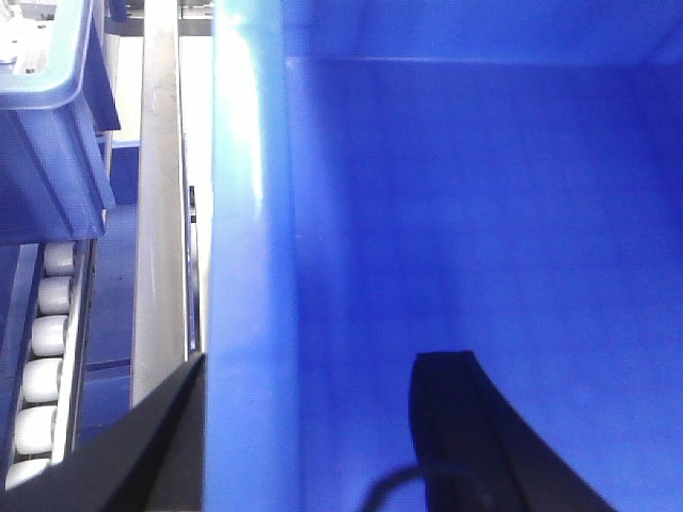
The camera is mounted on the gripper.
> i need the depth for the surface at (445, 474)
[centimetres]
8.1 centimetres
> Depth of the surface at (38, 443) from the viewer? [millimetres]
367 millimetres
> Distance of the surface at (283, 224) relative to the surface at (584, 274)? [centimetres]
23.1 centimetres
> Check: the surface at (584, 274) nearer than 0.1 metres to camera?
no
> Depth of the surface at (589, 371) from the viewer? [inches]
10.7 inches
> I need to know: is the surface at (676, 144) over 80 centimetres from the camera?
no
